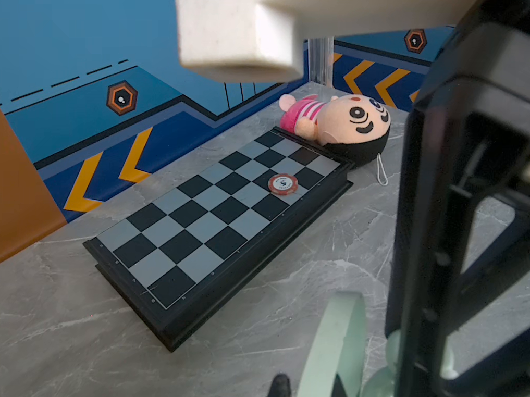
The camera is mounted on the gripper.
Q1. If one sentence says the chessboard at pixel 178,257 is not left of centre and another says the chessboard at pixel 178,257 is not right of centre, which sentence is wrong, the second or the first?
A1. the first

Q2. To group a napkin with the chessboard at pixel 178,257, which side of the photo, left or right, should it be placed on?
A2. left

